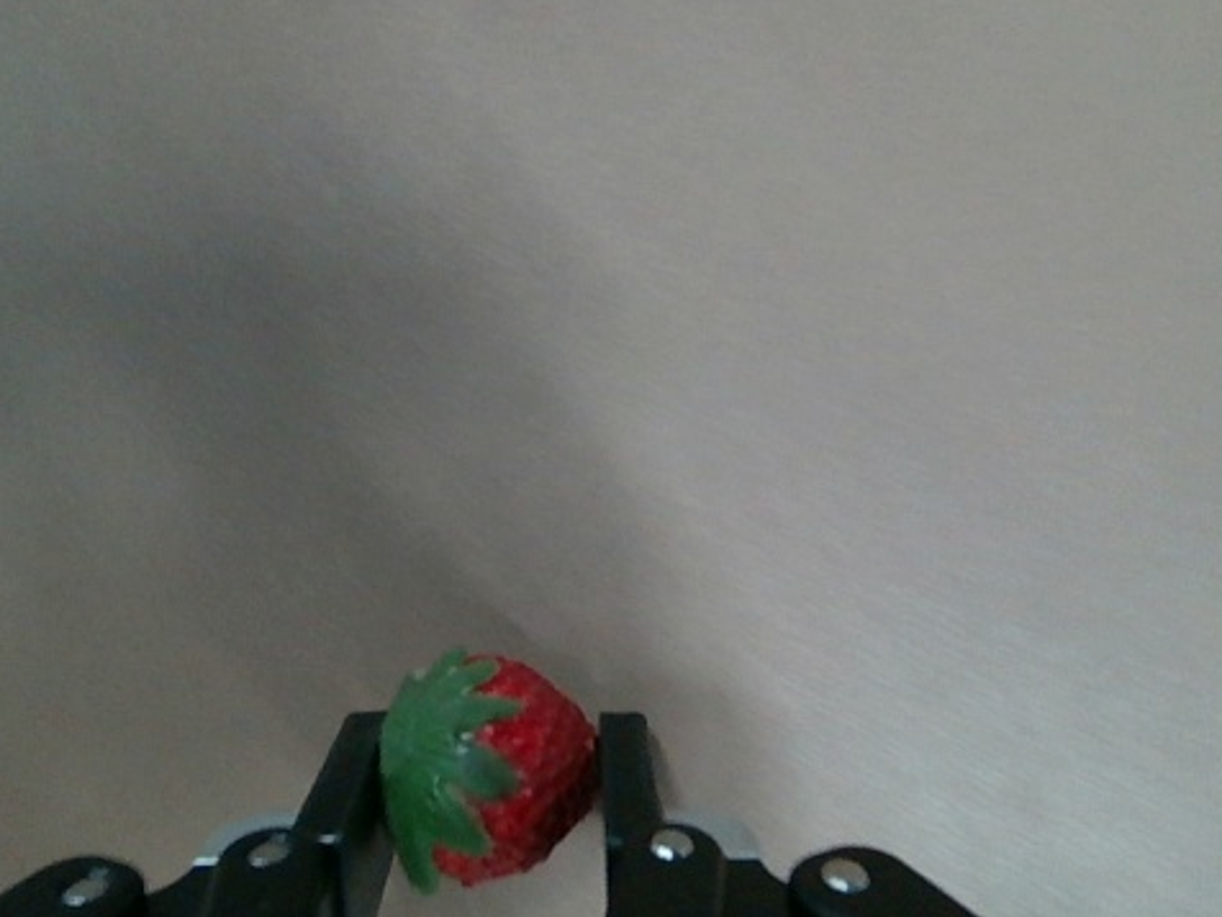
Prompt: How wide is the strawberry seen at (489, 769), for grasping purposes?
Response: 0.030 metres

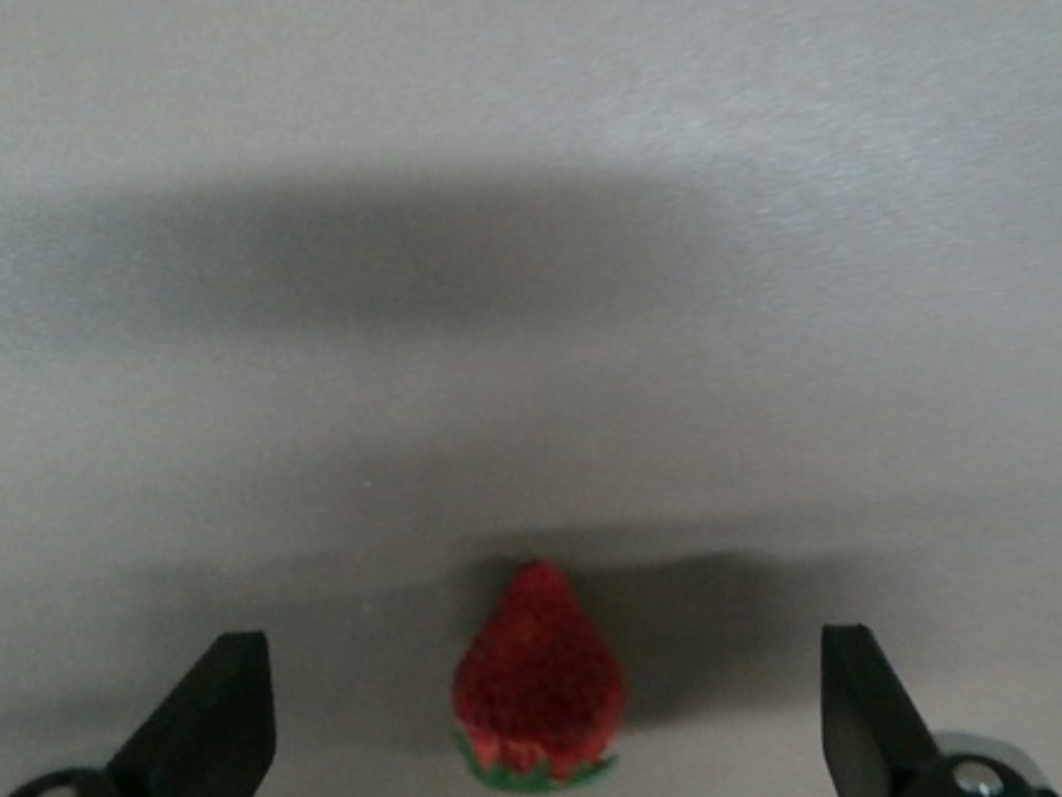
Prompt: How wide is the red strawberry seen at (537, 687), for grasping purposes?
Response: 0.030 metres

